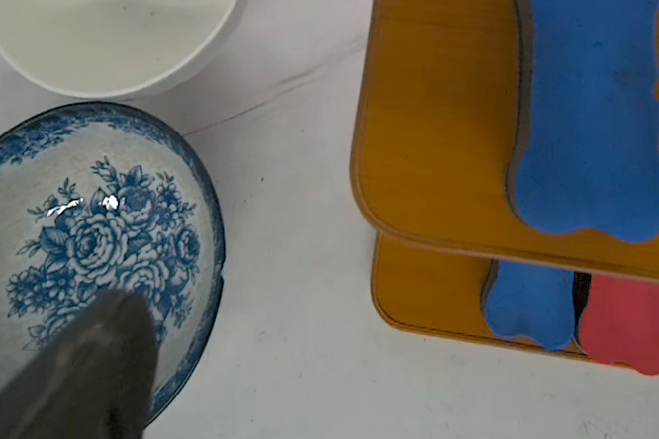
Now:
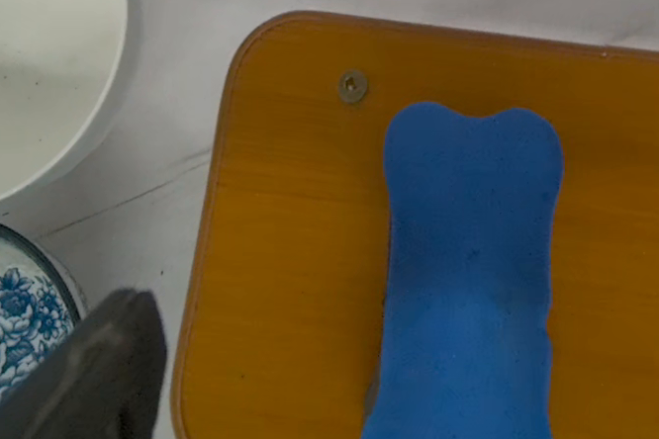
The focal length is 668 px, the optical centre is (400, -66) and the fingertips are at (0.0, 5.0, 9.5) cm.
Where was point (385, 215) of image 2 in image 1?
[523, 24]
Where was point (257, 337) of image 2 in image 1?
[417, 128]
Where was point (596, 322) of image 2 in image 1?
out of view
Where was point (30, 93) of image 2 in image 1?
[146, 21]
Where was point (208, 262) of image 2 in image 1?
[374, 73]
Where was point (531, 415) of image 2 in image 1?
[647, 155]
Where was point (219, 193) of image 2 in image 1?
[381, 24]
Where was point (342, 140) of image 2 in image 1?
out of view
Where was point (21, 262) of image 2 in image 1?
[149, 156]
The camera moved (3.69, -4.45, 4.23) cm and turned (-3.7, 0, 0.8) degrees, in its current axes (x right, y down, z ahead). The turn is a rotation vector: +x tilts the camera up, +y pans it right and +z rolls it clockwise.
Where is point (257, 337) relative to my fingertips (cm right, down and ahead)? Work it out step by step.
Same point in image 1: (417, 128)
Lens distortion: small
Without the rotation = (417, 128) rotated by (3.7, 0, -0.8) degrees = (419, 82)
Parallax in y = 82 - 337 = -255 px
Pixels from centre = 82 - (-66) = 148 px
Depth = (focal length * move down - pixels from centre * move ahead) / parallax = (668 * (-4.45) - 148 * 4.23) / (-255) = (-2972.6 - 626.04) / (-255) = -3598.64 / (-255) = 14.1 cm
Right of the camera: about -3.1 cm
Down from the camera: about 8.0 cm
From the fingertips = (right, down, depth) - fingertips = (-3.1, 8.0, 14.1) - (0.0, 5.0, 9.5) = (-3.1, 3.0, 4.6) cm
Is that point where the fingertips would close? no
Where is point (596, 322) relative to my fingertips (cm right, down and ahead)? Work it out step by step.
Same point in image 1: out of view, so can't triangulate
Estimated depth: about 14.4 cm
Right of the camera: about 4.2 cm
Down from the camera: about 7.9 cm
From the fingertips = (right, down, depth) - fingertips = (4.2, 7.9, 14.4) - (0.0, 5.0, 9.5) = (4.2, 2.9, 4.9) cm
Is that point where the fingertips would close? no
